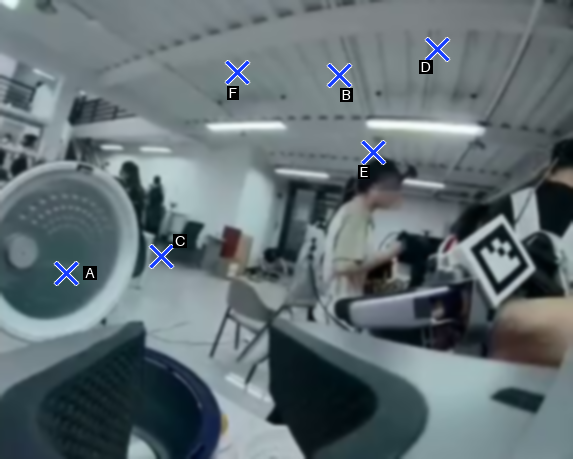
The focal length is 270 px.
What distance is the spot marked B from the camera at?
Approx. 8.9ft.
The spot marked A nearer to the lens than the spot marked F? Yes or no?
Yes.
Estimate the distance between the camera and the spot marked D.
Approx. 6.6ft.
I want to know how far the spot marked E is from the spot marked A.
Approx. 16.6ft.
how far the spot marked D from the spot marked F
Approx. 6.8ft.
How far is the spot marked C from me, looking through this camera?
Approx. 15.8ft.
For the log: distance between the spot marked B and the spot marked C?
Approx. 13.9ft.
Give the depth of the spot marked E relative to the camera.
Approx. 15.7ft.
